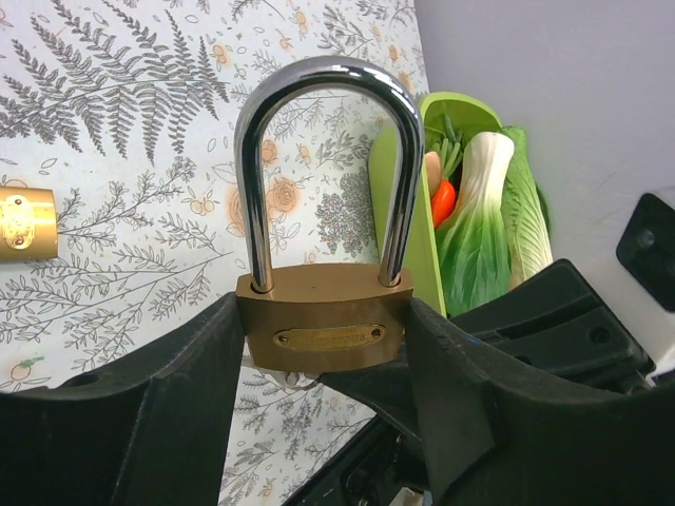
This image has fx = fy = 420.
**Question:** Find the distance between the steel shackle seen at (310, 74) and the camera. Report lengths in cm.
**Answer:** 8.8

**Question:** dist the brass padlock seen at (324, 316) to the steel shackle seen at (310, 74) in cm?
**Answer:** 7.1

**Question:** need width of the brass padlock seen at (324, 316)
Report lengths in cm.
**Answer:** 4.5

